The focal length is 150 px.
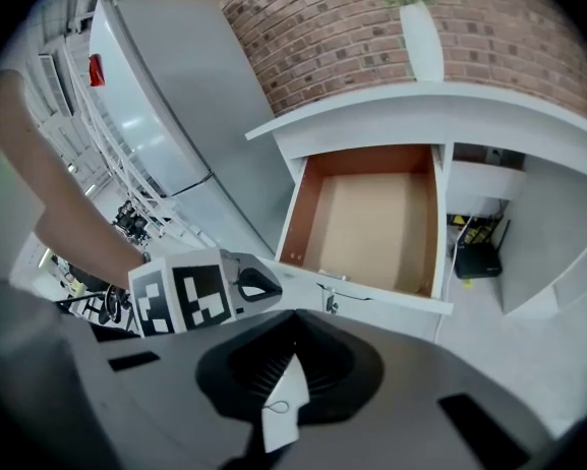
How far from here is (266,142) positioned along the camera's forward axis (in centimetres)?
67.5

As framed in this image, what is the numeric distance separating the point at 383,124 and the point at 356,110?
46mm

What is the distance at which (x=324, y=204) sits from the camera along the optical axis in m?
0.42

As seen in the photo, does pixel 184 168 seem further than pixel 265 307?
Yes

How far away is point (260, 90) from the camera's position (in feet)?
1.92

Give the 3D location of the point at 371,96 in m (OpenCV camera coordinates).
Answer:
(0.089, -0.159, 0.127)

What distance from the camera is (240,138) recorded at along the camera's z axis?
1.817 ft

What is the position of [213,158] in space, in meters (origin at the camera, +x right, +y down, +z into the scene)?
(-0.285, -0.269, 0.474)

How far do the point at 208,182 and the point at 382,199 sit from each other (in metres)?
0.53

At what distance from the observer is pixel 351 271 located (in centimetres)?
33.3

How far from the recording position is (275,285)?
239mm

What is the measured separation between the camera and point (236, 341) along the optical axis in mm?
61

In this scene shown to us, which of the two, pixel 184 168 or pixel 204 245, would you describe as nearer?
pixel 184 168

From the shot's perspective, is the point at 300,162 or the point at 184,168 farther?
the point at 184,168

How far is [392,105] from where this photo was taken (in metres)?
0.15

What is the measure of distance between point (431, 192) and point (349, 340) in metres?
0.32

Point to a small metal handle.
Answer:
[331, 304]

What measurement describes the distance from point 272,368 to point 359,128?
1.016 feet
